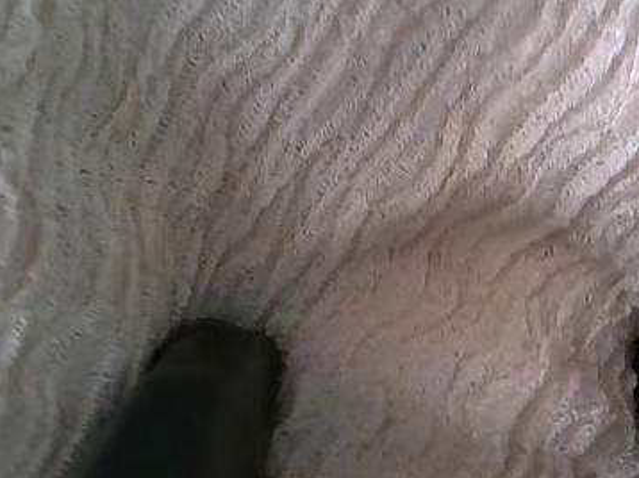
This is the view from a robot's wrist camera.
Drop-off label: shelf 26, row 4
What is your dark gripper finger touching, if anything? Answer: Pale, wavy-textured fabric
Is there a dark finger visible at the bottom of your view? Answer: Yes, at the lower left
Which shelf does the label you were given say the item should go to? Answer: Shelf 26
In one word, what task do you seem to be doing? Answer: Folding
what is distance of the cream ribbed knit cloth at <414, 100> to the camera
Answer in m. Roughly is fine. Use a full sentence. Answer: The photo places the cream ribbed knit cloth at <414, 100> at a depth of 0.08 m.
